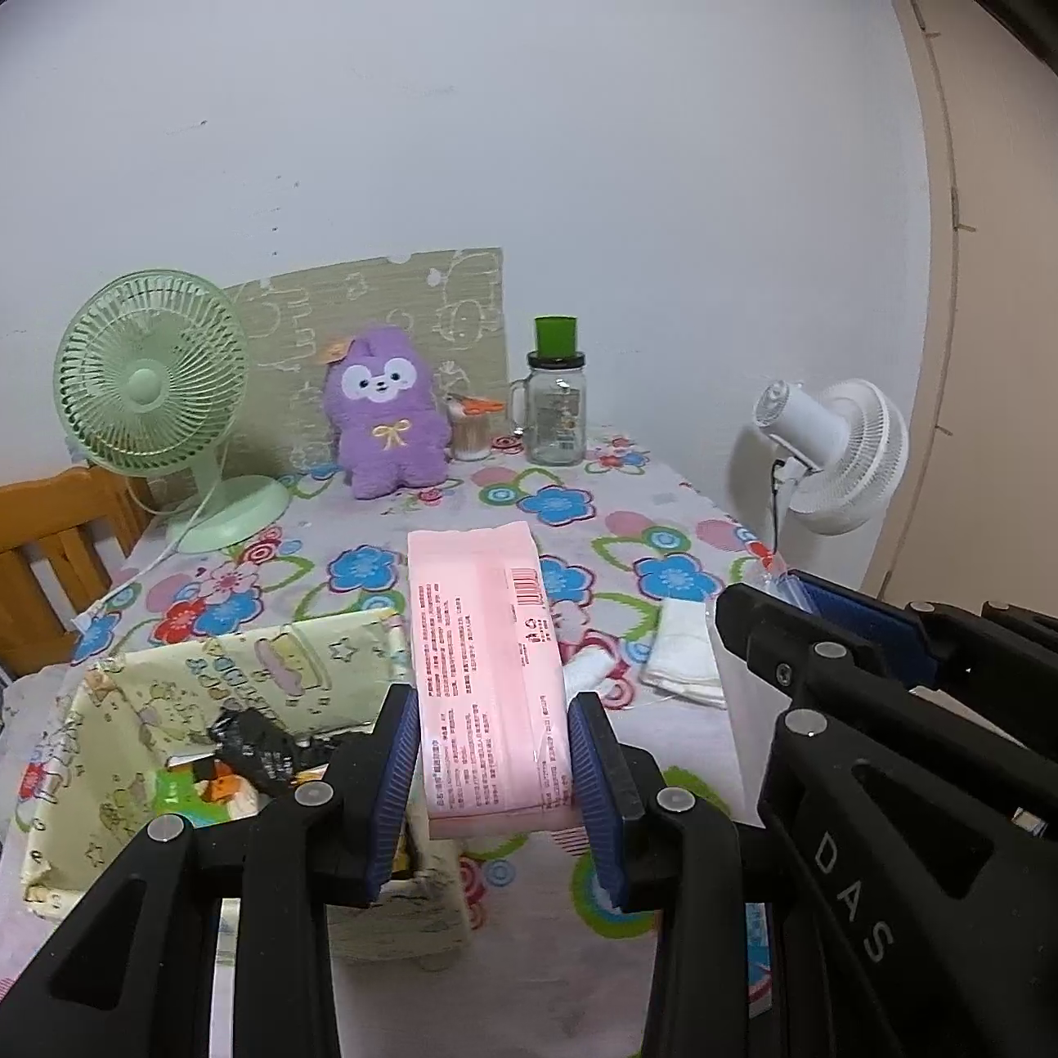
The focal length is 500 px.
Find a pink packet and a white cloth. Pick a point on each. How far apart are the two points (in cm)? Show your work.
Pink packet: pixel (495, 750), depth ~ 11.9 cm
White cloth: pixel (681, 662), depth ~ 31.7 cm
Offset across the image ~ 12.9 cm
Depth offset = 31.7 - 11.9 = 19.8 cm
Total distance = sqrt(offset across the image**2 + depth offset**2) = sqrt(12.9**2 + 19.8**2) = 23.6 cm
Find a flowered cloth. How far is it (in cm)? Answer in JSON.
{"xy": [554, 968], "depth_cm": 18.6}
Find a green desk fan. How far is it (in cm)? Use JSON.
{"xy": [150, 370], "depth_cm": 36.9}
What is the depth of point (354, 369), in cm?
58.4
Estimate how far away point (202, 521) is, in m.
0.550
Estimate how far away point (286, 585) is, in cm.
46.5
